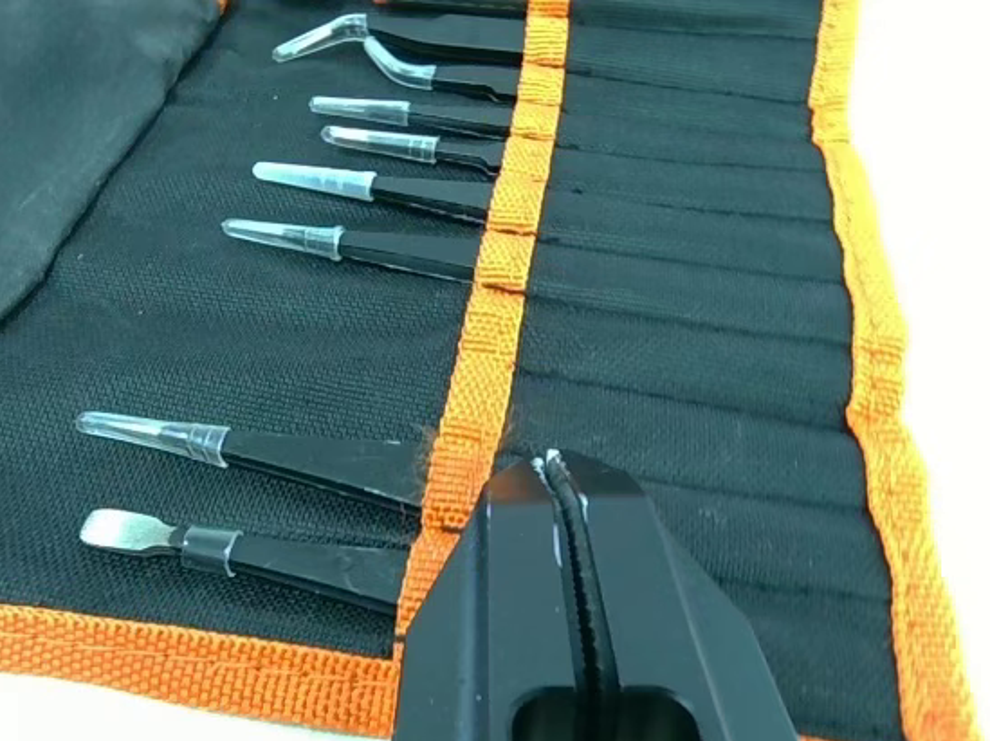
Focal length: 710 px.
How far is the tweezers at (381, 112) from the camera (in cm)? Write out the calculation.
Physical size ≈ 4.5 cm
Endpoints: (310, 107), (512, 123)
Size in the image = √((512 − 310)² + (123 − 107)²) = 203 px
Distance = focal length × physical size / size in the image = 710 × 4.5 / 203 = 15.7 cm
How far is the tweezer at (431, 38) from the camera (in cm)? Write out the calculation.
Physical size ≈ 5.5 cm
Endpoints: (298, 37), (523, 39)
Size in the image = √((523 − 298)² + (39 − 37)²) = 225 px
Distance = focal length × physical size / size in the image = 710 × 5.5 / 225 = 17.4 cm
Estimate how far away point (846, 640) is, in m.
0.092
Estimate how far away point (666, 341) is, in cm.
12.0
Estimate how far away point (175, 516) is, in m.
0.101
